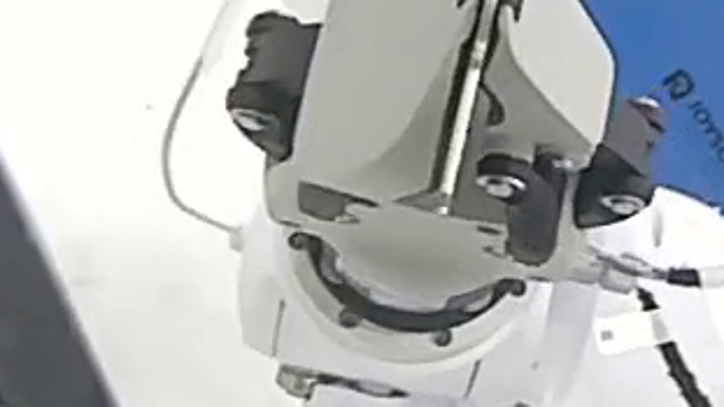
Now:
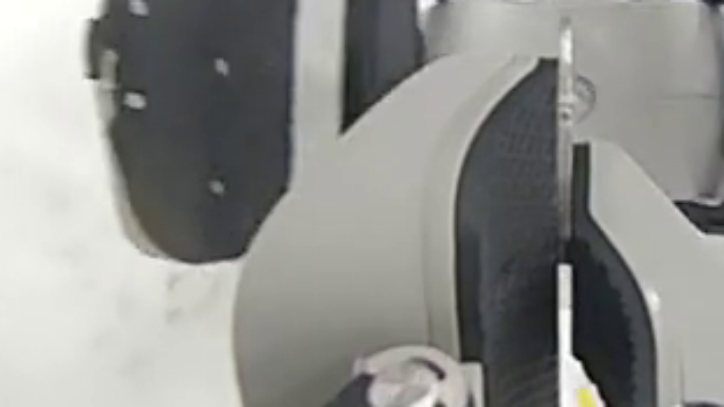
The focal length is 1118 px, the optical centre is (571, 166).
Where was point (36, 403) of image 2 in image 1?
out of view
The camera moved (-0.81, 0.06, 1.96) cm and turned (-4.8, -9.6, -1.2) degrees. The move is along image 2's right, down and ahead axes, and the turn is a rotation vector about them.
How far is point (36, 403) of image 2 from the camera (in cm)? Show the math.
Match in image 1: out of view, so can't triangulate
Estimated depth ≈ 27.7 cm
